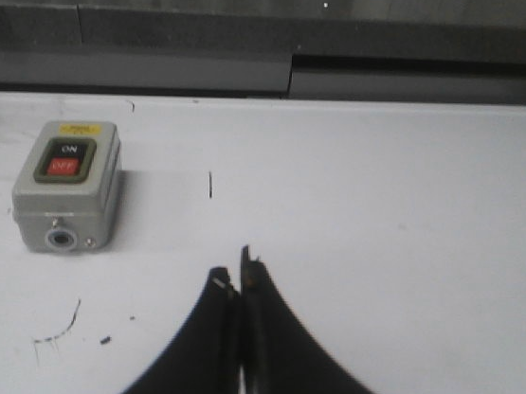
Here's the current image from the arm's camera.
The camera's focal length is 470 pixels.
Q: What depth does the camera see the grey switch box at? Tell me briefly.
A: Measured from the camera, the grey switch box is 11.9 inches away.
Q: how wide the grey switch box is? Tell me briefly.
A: The true width of the grey switch box is 3.1 inches.
